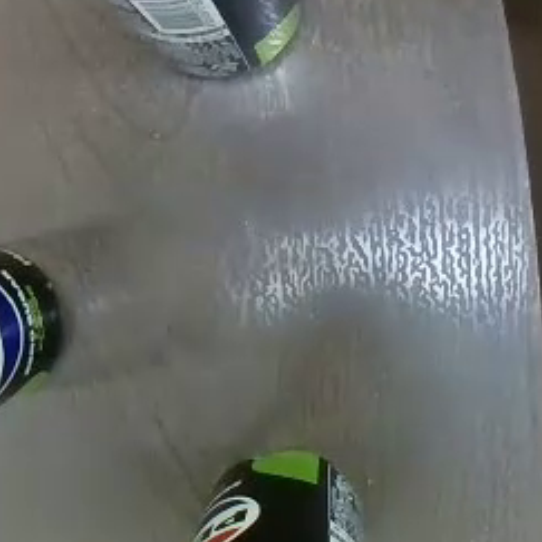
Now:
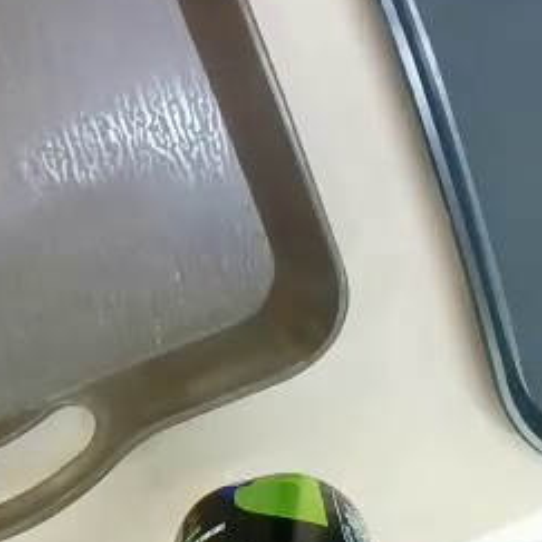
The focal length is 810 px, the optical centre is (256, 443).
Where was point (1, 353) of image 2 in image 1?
out of view
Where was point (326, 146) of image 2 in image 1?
out of view
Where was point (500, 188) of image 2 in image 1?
out of view
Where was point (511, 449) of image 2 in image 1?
out of view
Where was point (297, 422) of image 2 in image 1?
out of view
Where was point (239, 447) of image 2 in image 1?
out of view
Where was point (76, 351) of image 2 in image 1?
out of view
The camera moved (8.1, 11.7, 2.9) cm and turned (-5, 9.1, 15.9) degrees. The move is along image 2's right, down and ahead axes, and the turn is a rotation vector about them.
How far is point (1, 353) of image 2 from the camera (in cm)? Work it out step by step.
Same point in image 1: out of view, so can't triangulate
Estimated depth ≈ 28.3 cm
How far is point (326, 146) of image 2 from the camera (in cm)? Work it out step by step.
Same point in image 1: out of view, so can't triangulate
Estimated depth ≈ 27.6 cm
